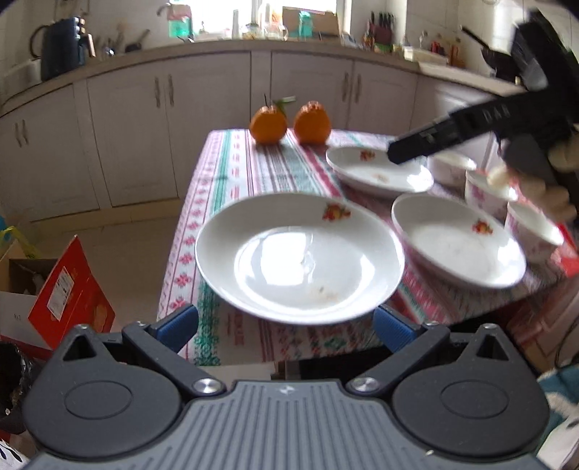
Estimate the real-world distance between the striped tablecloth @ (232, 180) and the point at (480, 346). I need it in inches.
Estimated: 14.9 in.
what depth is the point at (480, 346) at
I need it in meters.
That's 0.070 m.
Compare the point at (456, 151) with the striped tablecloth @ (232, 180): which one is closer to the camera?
The striped tablecloth @ (232, 180) is closest.
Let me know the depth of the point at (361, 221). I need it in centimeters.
Depth: 27.9 cm.
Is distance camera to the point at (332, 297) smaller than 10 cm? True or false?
false
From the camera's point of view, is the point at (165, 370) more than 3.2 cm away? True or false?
true
